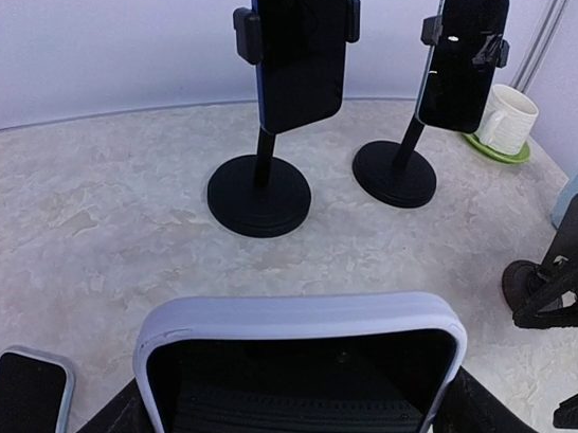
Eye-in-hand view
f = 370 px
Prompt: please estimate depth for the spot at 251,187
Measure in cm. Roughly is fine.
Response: 39 cm from the camera.

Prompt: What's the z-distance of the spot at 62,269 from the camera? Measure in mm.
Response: Around 310 mm.

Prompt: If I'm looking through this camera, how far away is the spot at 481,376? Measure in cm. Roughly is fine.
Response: Looks like 30 cm.

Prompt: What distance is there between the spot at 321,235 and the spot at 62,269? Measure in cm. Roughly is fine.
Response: Just about 26 cm.

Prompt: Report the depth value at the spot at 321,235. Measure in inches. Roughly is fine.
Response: About 15 in.

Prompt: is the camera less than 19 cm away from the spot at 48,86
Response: No.

